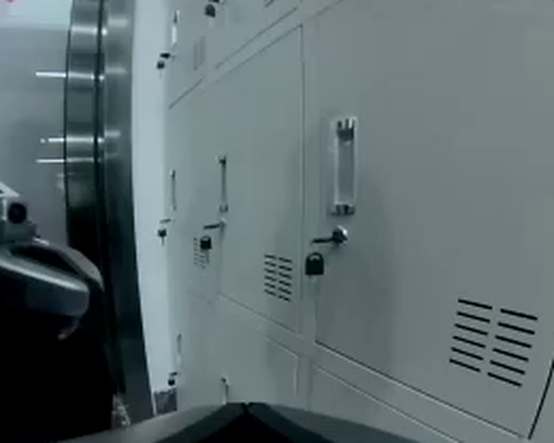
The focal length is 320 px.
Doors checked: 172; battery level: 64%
[request] Pixel (152, 382) vs pixel (442, 299): how much deeper into the scene is the first?
[reply] About 646 mm.
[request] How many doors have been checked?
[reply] 172 doors have been checked.
[request] Of the locker door at (425, 182) and pixel (299, 294), is the latter farther from the camera?
[reply] Yes.
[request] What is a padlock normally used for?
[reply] Keeping something locked shut
[request] From where this photo was taken, how far away is pixel (467, 386)?
[reply] About 256 mm from the camera.
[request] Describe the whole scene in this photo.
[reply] A bank of pale grey metal lockers fills most of the view, with handles, small dark padlocks and slotted vents on the doors. To the left are a shiny metal frame and part of a dark machine-like object. A dark shape, likely part of the gripper, runs along the bottom edge.
[request] Camera distance of pixel (284, 263)?
[reply] 478 mm.
